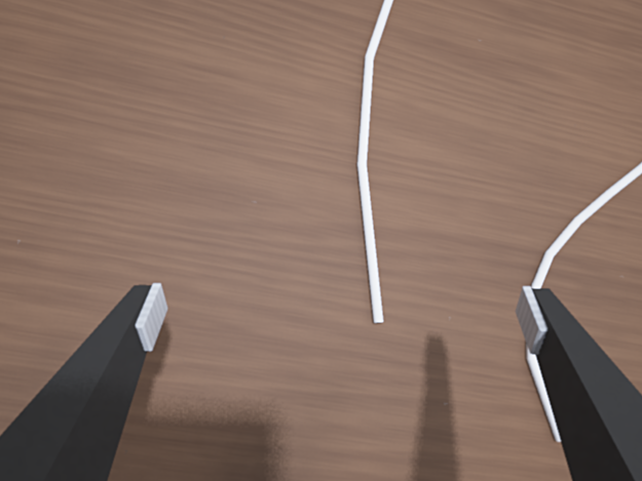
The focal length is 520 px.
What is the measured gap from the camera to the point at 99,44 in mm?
202

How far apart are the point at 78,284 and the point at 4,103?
0.07 m

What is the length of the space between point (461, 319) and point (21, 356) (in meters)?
0.16

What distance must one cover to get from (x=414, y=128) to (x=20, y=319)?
16.4 cm

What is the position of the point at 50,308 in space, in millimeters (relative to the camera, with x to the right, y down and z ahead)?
(-92, 23, 179)

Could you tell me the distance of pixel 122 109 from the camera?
7.80 inches

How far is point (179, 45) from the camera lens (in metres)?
0.21

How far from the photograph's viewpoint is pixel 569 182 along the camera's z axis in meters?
0.23

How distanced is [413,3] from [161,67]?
0.11m

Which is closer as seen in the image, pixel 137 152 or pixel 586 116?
pixel 137 152

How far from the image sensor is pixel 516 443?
19.6cm

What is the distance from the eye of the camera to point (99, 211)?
0.19m

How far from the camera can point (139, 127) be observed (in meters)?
0.20

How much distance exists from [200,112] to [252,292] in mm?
73

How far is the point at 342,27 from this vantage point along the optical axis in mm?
222

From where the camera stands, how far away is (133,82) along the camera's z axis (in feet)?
0.66

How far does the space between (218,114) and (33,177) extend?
7.0cm

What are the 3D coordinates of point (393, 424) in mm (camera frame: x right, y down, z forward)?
(27, 68, 190)

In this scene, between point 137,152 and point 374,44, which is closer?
point 137,152

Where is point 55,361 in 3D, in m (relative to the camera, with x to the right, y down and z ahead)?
(-0.088, 0.041, 0.176)
